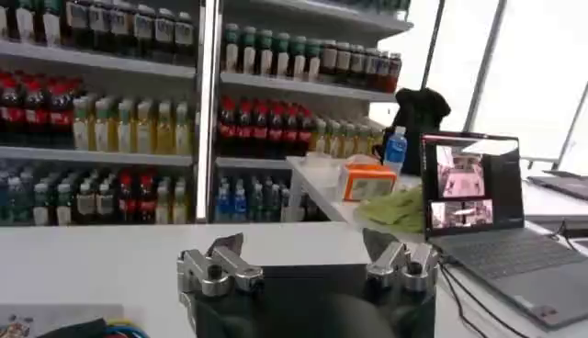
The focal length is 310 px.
Of the two, the surface at [267, 159] and the surface at [563, 50], the farther is the surface at [563, 50].
Of the surface at [567, 83] and the surface at [78, 130], nearest the camera position is the surface at [78, 130].
The surface at [267, 159] lies at a distance from the surface at [78, 130] of about 0.7 m.
Weighing the surface at [208, 212] against the surface at [462, 45] for camera distance, the nearer is the surface at [208, 212].
From the lens, the surface at [296, 253] is about 0.6 m away.
In the real scene, the surface at [567, 83] and the surface at [563, 50] are separated by 0.3 m, point to point.
